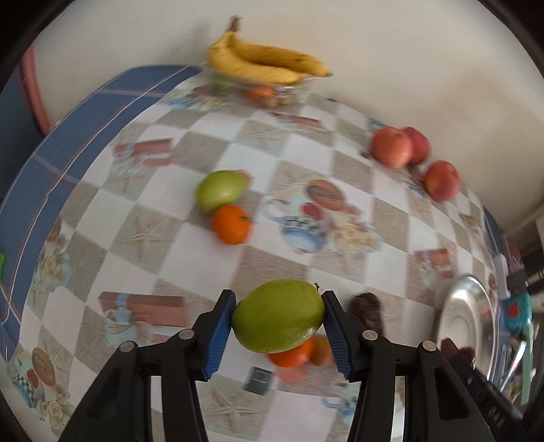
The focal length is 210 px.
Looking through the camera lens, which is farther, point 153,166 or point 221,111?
point 221,111

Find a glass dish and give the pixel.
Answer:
(292, 89)

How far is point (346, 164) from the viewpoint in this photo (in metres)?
0.265

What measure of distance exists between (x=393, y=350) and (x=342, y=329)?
0.077 ft

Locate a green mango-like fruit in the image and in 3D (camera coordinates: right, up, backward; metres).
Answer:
(278, 315), at (0.001, -0.035, -0.092)

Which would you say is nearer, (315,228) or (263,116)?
(315,228)

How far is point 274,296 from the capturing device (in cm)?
9.6

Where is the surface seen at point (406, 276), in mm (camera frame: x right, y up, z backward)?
(162, -46, -220)

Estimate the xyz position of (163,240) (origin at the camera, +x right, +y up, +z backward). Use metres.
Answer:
(-0.107, -0.001, -0.178)

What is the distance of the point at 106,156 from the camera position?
19.7 cm

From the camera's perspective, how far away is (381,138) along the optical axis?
0.265m

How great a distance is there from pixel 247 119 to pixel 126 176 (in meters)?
0.184

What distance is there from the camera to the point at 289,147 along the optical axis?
256mm

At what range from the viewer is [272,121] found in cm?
27.4

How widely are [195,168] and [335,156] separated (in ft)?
0.606

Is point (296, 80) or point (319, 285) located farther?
point (296, 80)

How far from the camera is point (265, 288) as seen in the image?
0.330 feet

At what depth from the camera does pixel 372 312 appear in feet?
0.530

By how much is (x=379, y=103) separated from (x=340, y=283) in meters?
0.388
